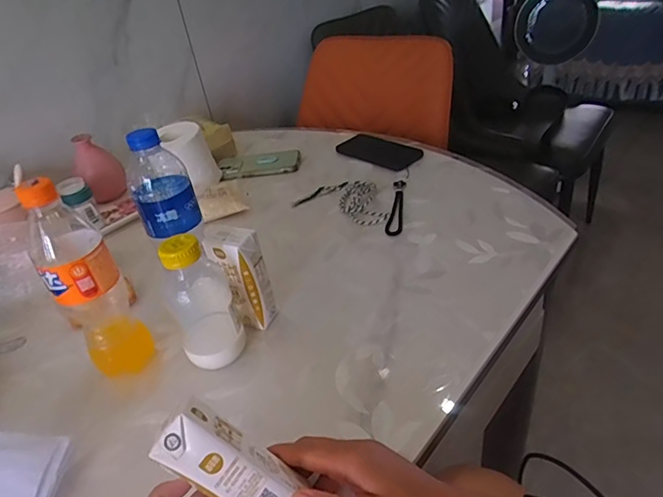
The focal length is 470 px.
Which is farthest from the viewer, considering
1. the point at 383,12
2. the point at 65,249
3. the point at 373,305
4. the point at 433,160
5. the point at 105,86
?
the point at 383,12

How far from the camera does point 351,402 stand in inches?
17.13

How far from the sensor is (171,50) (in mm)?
922

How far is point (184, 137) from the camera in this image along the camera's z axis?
766 millimetres

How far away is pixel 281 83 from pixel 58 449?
954mm

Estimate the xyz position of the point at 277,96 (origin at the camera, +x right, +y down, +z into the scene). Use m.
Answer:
(-0.133, -0.375, 1.155)

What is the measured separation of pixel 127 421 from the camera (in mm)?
457

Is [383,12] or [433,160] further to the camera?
[383,12]

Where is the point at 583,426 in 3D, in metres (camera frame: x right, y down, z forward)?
(0.591, 0.417, 1.099)

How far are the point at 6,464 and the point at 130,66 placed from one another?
72.1 centimetres

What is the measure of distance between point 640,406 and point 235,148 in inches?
43.86

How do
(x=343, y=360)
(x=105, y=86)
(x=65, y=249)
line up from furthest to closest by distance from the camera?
(x=105, y=86), (x=343, y=360), (x=65, y=249)

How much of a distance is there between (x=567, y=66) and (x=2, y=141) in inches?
75.56

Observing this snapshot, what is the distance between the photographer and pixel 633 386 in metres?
1.190

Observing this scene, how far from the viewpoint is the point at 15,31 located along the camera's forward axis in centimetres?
74.7

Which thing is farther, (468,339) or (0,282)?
(0,282)

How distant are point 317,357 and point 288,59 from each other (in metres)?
0.880

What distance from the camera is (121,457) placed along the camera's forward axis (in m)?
0.421

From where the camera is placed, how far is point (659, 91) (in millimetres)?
1634

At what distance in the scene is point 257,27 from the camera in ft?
3.554

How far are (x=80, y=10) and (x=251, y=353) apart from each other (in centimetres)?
67.7

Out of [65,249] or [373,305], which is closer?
[65,249]

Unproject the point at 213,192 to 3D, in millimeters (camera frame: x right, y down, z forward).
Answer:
(-190, -90, 758)
